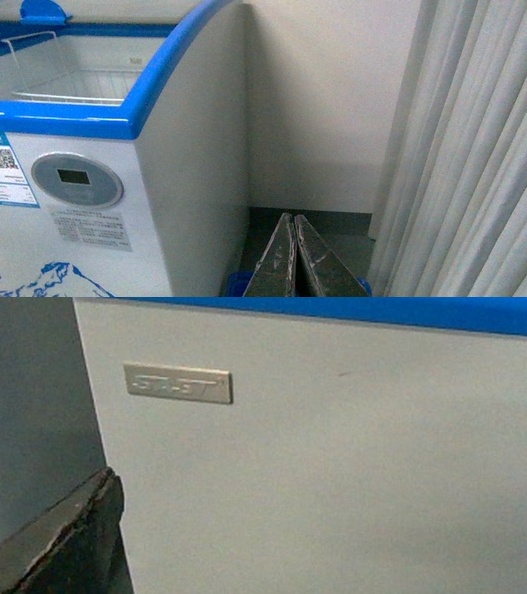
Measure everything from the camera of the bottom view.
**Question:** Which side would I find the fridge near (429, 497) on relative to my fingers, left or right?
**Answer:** Right

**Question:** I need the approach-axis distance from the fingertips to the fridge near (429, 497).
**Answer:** 0.226 m

